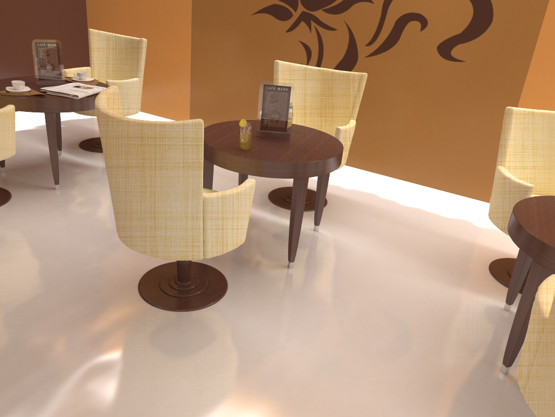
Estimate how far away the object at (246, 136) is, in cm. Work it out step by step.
Endpoints: (245, 119), (245, 150)
Physical span ≈ 16.8 cm
Span in pixels = 150 - 119 = 31 px
Focal length ≈ 480 px
Distance from the camera = focal length · physical span / span in pixels = 480 · 16.8 / 31 = 260.1 cm
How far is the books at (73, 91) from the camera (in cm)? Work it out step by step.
Endpoints: (40, 88), (105, 88)
Physical span ≈ 48.4 cm
Span in pixels = 105 - 40 = 65 px
Distance from the camera = focal length · physical span / span in pixels = 480 · 48.4 / 65 = 357.4 cm
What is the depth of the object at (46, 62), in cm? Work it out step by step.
Endpoints: (46, 39), (49, 85)
Physical span ≈ 34.9 cm
Span in pixels = √((49 - 46)² + (85 - 39)²) = 46 px
Distance from the camera = focal length · physical span / span in pixels = 480 · 34.9 / 46 = 364.2 cm
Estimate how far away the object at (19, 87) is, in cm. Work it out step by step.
Endpoints: (5, 88), (30, 88)
Physical span ≈ 17.4 cm
Span in pixels = 30 - 5 = 25 px
Distance from the camera = focal length · physical span / span in pixels = 480 · 17.4 / 25 = 334.1 cm
